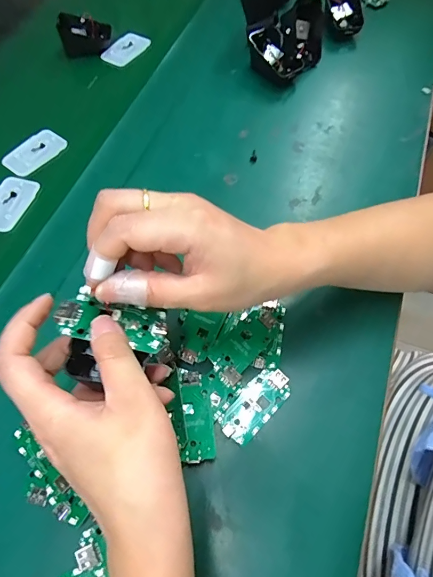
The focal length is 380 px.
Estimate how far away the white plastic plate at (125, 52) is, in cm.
53.8
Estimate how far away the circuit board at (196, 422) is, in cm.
28.3
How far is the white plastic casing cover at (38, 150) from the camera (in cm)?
43.9
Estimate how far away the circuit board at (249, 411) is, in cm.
29.6
